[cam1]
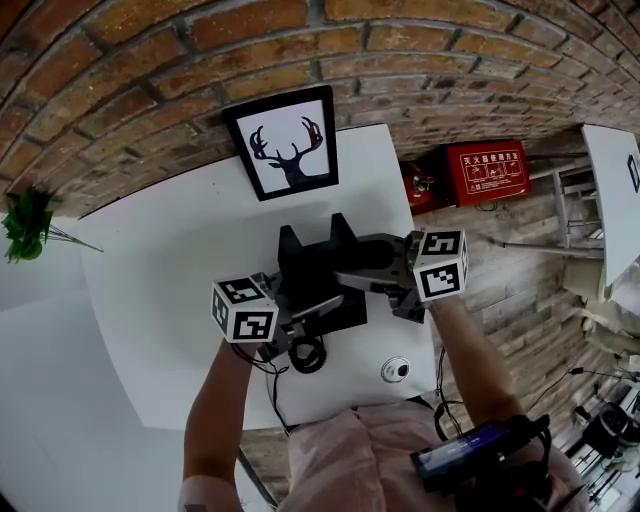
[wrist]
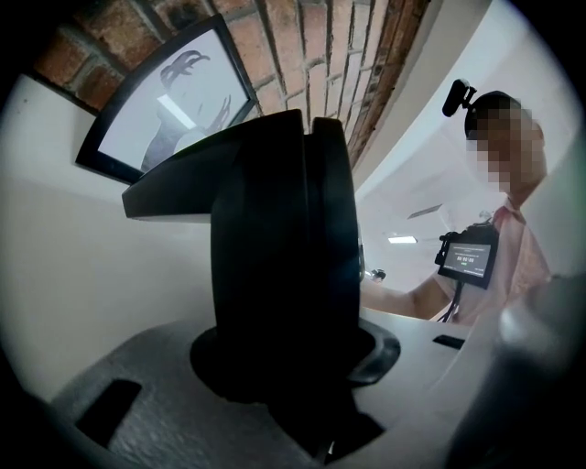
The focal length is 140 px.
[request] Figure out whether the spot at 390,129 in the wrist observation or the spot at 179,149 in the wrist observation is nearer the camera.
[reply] The spot at 179,149 in the wrist observation
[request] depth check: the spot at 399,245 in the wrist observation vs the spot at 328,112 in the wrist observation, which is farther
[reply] The spot at 399,245 in the wrist observation
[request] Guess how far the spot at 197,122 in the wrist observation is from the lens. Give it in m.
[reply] About 0.116 meters
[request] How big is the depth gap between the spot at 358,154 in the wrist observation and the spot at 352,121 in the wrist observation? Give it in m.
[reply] About 0.338 meters
